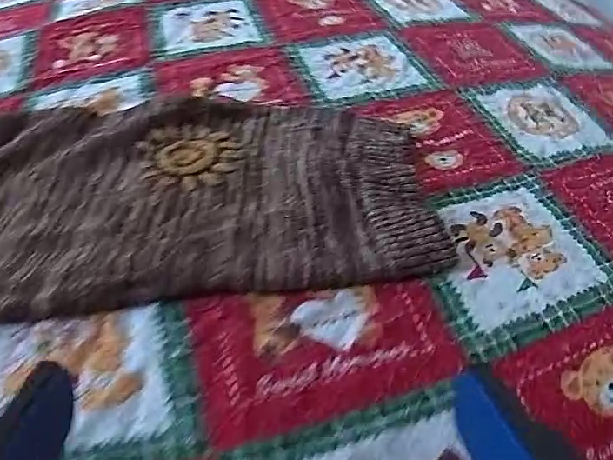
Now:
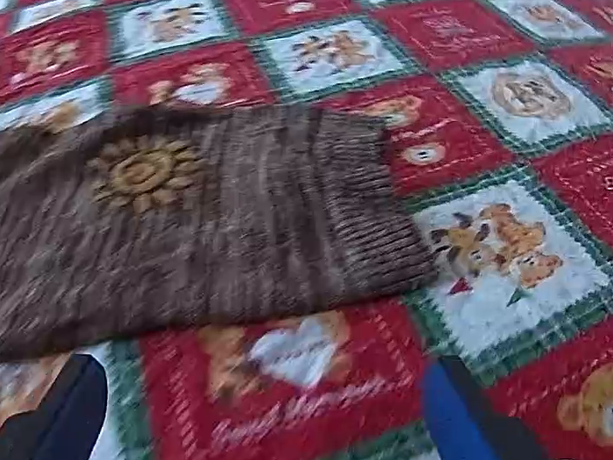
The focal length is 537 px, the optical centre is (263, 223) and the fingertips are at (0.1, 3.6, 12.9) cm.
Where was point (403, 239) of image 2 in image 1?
[427, 228]
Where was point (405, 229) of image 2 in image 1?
[430, 220]
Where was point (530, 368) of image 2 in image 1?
[537, 345]
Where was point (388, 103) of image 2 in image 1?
[412, 114]
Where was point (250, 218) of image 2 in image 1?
[290, 203]
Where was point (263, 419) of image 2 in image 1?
[303, 374]
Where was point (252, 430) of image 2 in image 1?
[292, 383]
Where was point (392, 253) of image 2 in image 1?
[418, 239]
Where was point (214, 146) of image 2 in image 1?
[254, 139]
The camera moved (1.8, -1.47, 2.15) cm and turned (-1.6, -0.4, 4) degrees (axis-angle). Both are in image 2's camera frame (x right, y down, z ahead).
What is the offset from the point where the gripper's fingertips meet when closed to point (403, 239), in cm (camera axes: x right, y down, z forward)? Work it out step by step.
In image 1: (427, 228)
Lens distortion: small
Corrected for the turn = (427, 228) rotated by (1.6, 0.4, -4) degrees = (431, 201)
Parallax in y = 201 − 239 = -38 px
Pixels from centre = 201 − 223 = -22 px
Depth = (focal length × move down − pixels from centre × move ahead) / parallax = (537 × (-1.47) − (-22) × 2.15) / (-38) = (-789.39 − (-47.3)) / (-38) = -742.09 / (-38) = 19.5 cm
Right of the camera = (x − centre x) × depth / focal length = (403 − 263) × 19.5 / 537 = 5.1 cm
Down from the camera = (y − centre y) × depth / focal length = (239 − 223) × 19.5 / 537 = 0.6 cm
Offset = (right, down, depth) − fingertips = (5.1, 0.6, 19.5) − (0.1, 3.6, 12.9) = (5.0, -3.0, 6.6) cm
Between the fingers? no
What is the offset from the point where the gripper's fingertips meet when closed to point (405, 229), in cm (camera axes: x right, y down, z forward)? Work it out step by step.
In image 1: (430, 220)
Lens distortion: small
Corrected for the turn = (430, 220) rotated by (1.6, 0.4, -4) degrees = (433, 193)
Parallax in y = 193 − 229 = -36 px
Pixels from centre = 193 − 223 = -30 px
Depth = (focal length × move down − pixels from centre × move ahead) / parallax = (537 × (-1.47) − (-30) × 2.15) / (-36) = (-789.39 − (-64.5)) / (-36) = -724.89 / (-36) = 20.1 cm
Right of the camera = (x − centre x) × depth / focal length = (405 − 263) × 20.1 / 537 = 5.3 cm
Down from the camera = (y − centre y) × depth / focal length = (229 − 223) × 20.1 / 537 = 0.2 cm
Offset = (right, down, depth) − fingertips = (5.3, 0.2, 20.1) − (0.1, 3.6, 12.9) = (5.2, -3.4, 7.2) cm
Between the fingers? no
